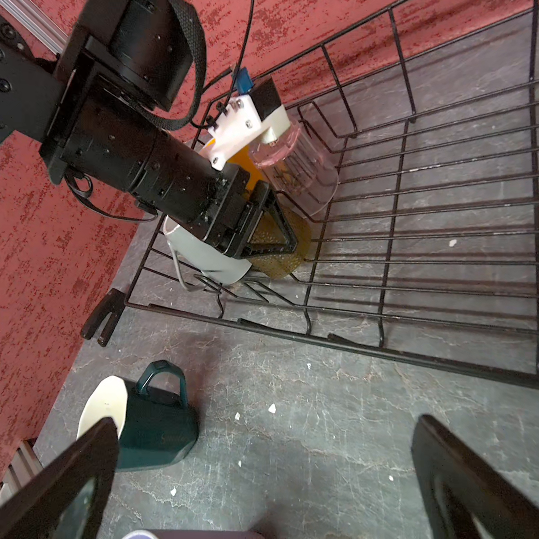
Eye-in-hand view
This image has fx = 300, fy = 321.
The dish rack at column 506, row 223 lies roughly 29.3 centimeters from the fingertips.
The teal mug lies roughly 26.8 centimeters from the fingertips.
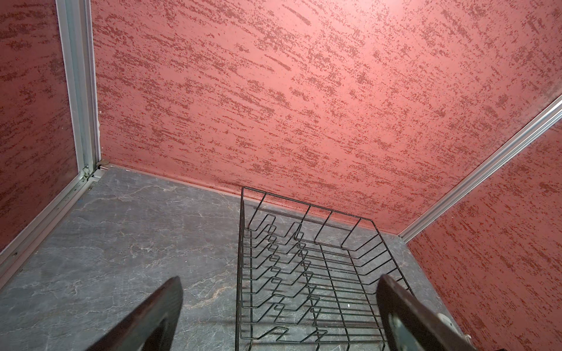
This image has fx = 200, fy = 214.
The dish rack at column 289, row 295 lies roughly 43.6 centimeters from the fingertips.
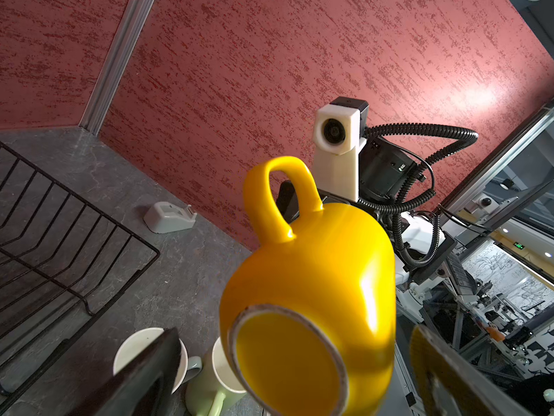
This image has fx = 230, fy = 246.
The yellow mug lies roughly 2.0 centimeters from the fingertips.
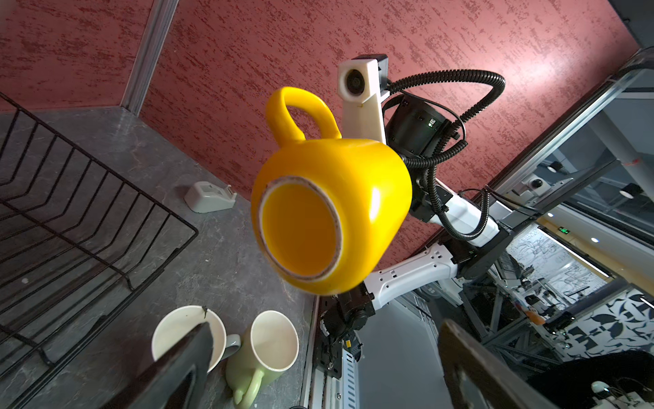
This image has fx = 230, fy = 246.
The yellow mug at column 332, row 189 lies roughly 5.7 centimeters from the fingertips.
